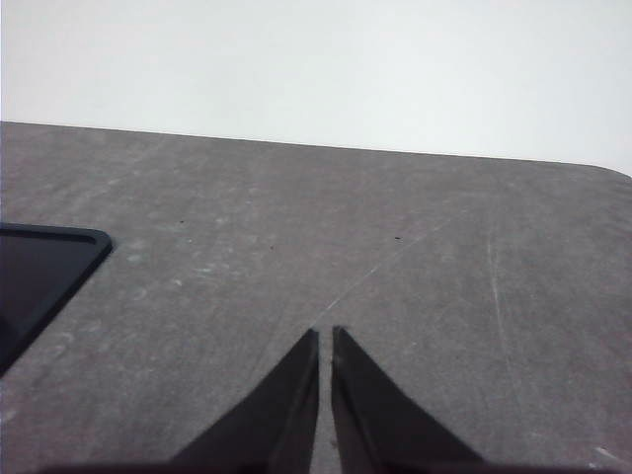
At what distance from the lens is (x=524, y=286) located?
402 millimetres

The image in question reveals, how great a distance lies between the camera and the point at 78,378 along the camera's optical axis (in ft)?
0.92

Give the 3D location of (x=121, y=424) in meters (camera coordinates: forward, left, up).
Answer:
(0.255, 0.115, -0.107)

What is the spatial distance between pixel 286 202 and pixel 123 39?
378 mm

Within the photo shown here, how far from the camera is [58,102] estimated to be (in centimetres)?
70.8

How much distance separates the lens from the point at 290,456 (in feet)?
0.25

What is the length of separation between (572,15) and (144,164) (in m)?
0.62

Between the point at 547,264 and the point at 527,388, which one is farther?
the point at 547,264

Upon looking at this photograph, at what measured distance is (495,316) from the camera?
0.36 metres

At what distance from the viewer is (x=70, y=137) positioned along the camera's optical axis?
674 mm

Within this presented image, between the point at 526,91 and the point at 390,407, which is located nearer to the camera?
the point at 390,407

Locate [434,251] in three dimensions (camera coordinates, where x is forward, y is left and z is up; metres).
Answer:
(0.448, -0.110, -0.016)

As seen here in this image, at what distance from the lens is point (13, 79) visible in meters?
0.69

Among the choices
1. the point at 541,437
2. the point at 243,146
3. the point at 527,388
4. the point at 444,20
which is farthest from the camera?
the point at 243,146

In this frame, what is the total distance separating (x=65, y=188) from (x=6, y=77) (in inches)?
12.68

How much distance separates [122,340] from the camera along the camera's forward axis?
313 mm

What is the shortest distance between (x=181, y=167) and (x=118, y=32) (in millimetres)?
238

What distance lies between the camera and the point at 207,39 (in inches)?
25.76

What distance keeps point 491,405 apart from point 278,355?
0.14 metres

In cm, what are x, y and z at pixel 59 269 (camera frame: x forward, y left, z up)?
(37.3, 22.0, -2.8)

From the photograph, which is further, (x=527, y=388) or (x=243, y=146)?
(x=243, y=146)

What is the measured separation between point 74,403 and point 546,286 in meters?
0.38

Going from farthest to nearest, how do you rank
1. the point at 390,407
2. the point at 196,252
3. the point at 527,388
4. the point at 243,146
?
the point at 243,146 > the point at 196,252 > the point at 527,388 > the point at 390,407
